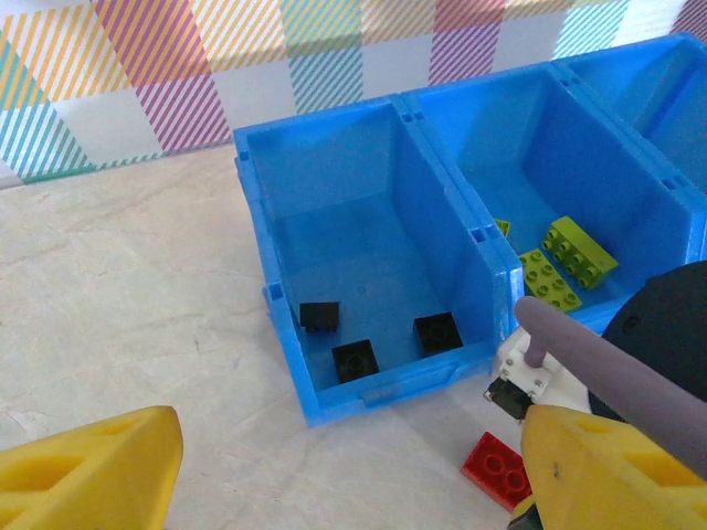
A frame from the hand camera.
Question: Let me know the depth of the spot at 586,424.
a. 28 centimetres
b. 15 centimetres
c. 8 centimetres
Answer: c.

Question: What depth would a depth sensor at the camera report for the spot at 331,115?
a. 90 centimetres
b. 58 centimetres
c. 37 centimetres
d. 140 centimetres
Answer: c.

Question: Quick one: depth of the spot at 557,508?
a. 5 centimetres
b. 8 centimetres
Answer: b.

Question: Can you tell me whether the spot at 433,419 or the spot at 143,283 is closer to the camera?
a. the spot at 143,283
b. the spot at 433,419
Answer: b.

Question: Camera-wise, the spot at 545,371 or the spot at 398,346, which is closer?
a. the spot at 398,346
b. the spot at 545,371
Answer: b.

